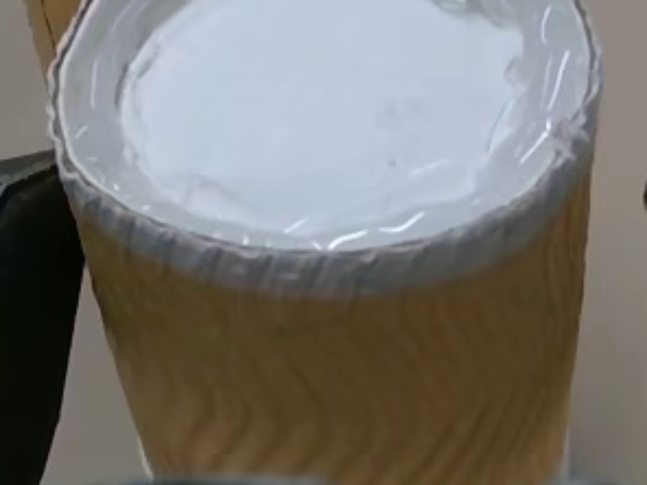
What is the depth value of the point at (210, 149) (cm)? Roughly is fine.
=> about 7 cm
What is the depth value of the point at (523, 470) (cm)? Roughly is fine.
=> about 9 cm
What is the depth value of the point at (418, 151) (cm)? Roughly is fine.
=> about 8 cm
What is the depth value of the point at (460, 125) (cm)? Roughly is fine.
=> about 8 cm
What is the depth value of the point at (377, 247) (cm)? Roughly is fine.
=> about 7 cm
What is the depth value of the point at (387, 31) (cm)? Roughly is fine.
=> about 9 cm
